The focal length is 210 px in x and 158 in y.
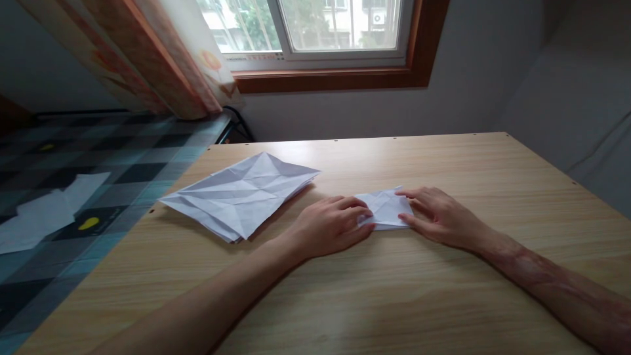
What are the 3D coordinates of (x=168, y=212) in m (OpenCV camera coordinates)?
(-0.270, 0.086, 0.488)

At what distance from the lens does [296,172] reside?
0.496m

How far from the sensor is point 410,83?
0.970m

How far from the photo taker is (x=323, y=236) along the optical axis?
323 mm

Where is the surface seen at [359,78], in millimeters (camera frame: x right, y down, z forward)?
(222, -668, 1007)

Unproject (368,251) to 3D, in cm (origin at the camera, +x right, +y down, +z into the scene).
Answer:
(8.7, 15.9, 33.8)

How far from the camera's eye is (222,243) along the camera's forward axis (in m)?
0.409

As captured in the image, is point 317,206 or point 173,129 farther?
point 173,129

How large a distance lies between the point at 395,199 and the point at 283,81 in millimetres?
989

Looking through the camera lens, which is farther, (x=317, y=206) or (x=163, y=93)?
(x=163, y=93)

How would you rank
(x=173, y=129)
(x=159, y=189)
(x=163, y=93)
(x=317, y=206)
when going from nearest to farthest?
(x=317, y=206) → (x=159, y=189) → (x=163, y=93) → (x=173, y=129)

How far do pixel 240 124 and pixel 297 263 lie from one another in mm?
1092

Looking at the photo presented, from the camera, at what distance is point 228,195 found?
0.487 meters

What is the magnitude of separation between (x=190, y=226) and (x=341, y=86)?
1011 mm

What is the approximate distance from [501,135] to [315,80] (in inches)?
35.09

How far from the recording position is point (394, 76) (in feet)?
3.179

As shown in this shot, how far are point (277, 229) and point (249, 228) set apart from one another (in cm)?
4.5

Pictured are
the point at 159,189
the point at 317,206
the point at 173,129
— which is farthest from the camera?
the point at 173,129

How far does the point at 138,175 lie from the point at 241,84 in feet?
2.142

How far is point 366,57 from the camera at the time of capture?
0.975 m

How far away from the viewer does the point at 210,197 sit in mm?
481

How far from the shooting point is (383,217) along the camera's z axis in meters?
0.378
